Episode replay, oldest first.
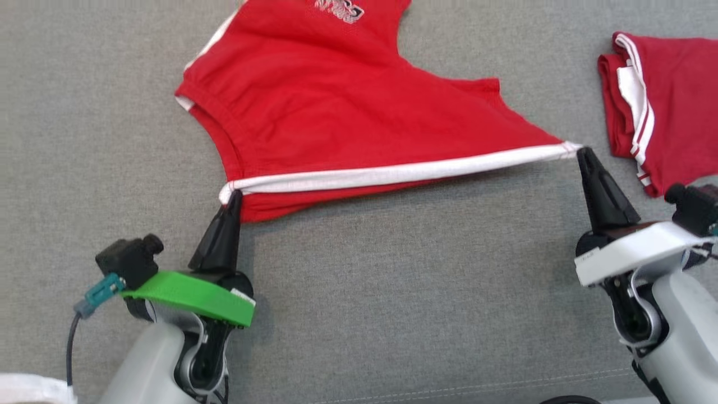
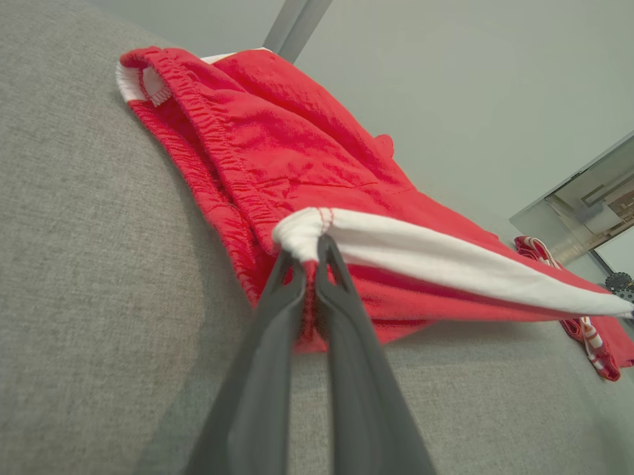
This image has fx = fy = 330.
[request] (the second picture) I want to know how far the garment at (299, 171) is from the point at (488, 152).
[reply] That's roughly 87.4 cm.
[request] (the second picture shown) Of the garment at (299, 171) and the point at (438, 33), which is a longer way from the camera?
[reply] The point at (438, 33) is deeper.
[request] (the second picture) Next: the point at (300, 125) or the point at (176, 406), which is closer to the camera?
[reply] The closer one is the point at (176, 406).
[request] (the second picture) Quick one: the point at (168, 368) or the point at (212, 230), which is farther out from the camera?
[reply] It's the point at (212, 230).
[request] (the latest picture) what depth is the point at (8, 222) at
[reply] It's 10.4 cm away.
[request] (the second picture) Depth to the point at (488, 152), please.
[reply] About 89.7 cm from the camera.
